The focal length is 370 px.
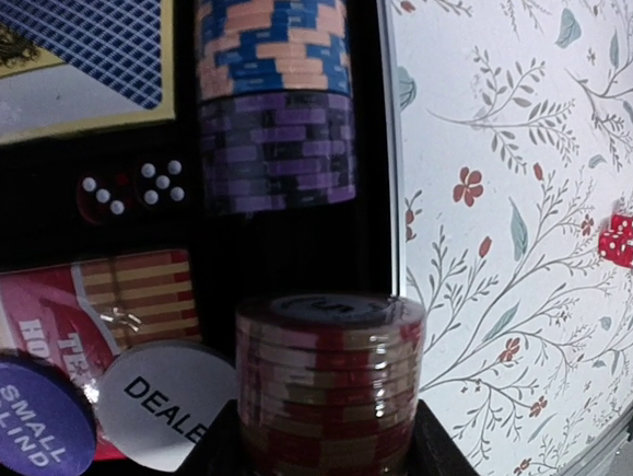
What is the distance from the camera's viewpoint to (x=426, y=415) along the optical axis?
0.082 meters

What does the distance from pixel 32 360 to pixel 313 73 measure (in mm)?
105

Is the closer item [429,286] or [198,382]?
[198,382]

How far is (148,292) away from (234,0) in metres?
0.073

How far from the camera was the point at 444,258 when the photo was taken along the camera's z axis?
0.484ft

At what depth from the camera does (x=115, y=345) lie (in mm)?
88

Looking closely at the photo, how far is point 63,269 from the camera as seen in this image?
8.0cm

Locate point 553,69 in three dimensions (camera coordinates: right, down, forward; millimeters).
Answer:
(122, -86, 152)

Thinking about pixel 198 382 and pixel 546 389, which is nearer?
pixel 198 382

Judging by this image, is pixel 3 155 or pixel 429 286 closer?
pixel 3 155

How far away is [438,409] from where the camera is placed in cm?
16.6

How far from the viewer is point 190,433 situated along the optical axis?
9.5 centimetres

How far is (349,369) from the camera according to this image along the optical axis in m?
0.061

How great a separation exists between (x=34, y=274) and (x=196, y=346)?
48 mm

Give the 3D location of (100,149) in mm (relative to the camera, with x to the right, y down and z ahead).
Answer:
(-56, -22, 83)

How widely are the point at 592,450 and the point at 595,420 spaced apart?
59 millimetres

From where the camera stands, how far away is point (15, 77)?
6.6cm
